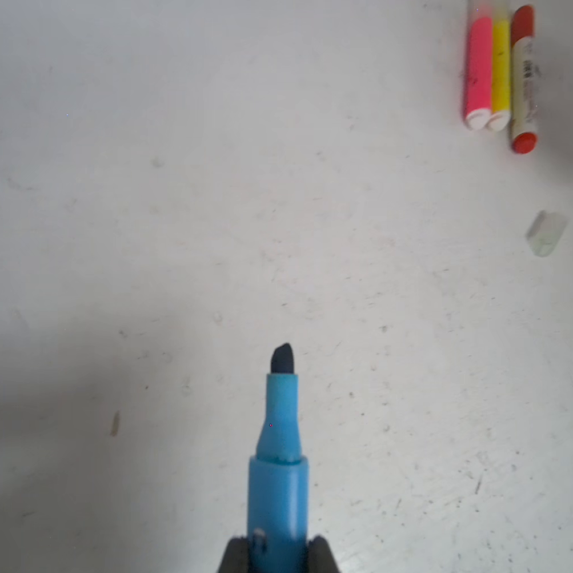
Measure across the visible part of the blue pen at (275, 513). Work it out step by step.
Actual size: about 1.4 cm
Edges: (247, 513), (307, 515)
Size in the image = sqrt((307 - 247)^2 + (515 - 513)^2) = 60 px
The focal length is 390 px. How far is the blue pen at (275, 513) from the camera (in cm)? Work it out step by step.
Depth = focal length * actual size / size in the image = 390 * 1.4 / 60 = 9.1 cm
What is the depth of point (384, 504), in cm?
18.3
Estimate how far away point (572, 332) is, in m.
0.28
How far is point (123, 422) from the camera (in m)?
0.14
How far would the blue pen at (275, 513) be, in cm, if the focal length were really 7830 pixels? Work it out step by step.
Depth = focal length * actual size / size in the image = 7830 * 1.4 / 60 = 182.7 cm
